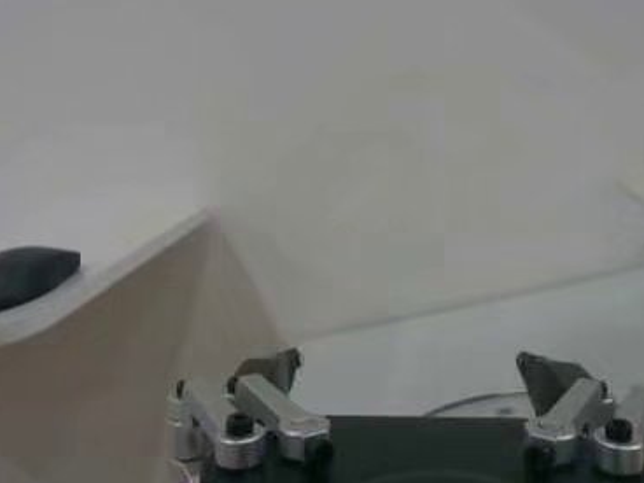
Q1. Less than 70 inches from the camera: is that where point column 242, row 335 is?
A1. yes

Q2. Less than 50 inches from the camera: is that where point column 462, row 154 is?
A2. yes

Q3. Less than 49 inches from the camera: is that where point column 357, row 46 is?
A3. yes

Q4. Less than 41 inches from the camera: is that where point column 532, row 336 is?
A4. yes

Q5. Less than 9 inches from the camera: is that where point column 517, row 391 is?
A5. no

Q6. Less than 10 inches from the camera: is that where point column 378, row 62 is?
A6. no

